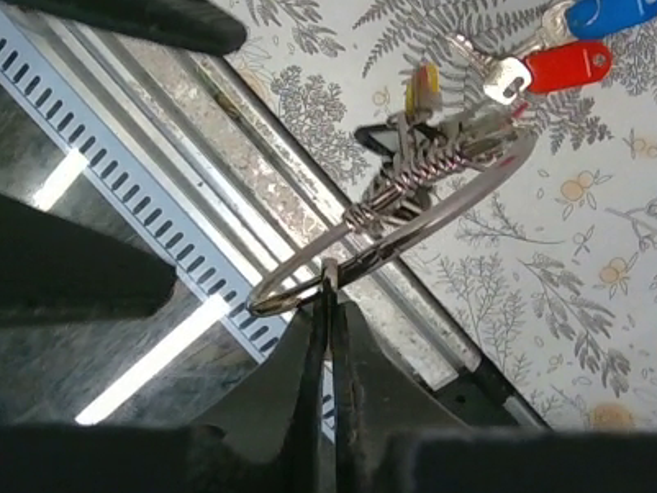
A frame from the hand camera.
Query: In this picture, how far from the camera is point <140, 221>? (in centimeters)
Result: about 45 centimeters
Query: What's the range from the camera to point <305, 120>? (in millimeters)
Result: about 396 millimeters
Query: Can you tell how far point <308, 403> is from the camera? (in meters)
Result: about 0.08 meters
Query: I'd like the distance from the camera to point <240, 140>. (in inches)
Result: about 16 inches
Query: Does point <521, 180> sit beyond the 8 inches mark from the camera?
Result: yes
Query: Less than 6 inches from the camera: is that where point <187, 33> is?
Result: yes
